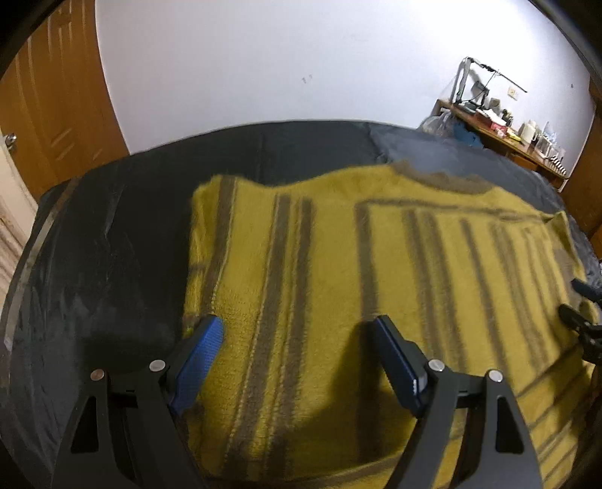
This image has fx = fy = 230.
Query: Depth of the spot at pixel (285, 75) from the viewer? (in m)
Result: 1.067 meters.
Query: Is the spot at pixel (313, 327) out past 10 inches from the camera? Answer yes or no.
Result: No.
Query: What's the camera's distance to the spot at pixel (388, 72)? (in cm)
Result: 102.3 centimeters.
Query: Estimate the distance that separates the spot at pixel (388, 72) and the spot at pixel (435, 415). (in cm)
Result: 165.2 centimeters.
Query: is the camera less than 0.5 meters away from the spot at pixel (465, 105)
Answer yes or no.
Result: No.
